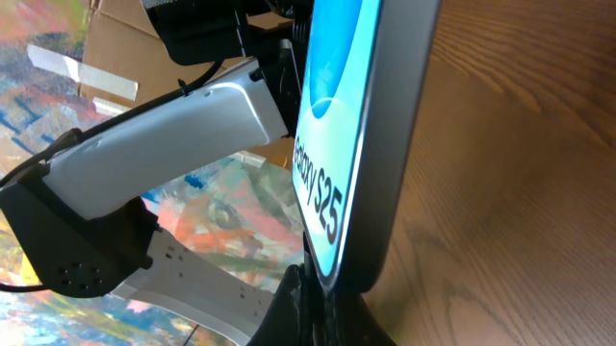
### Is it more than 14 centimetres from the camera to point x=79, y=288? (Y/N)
Y.

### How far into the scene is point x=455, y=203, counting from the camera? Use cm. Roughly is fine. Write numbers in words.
Forty centimetres.

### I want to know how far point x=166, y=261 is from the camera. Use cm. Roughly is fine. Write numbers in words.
Thirty-two centimetres.

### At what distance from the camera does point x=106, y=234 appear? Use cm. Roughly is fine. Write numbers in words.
Twenty-six centimetres.

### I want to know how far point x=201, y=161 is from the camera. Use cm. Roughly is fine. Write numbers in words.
Twenty-four centimetres.

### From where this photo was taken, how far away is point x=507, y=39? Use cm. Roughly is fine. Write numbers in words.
Forty-one centimetres.

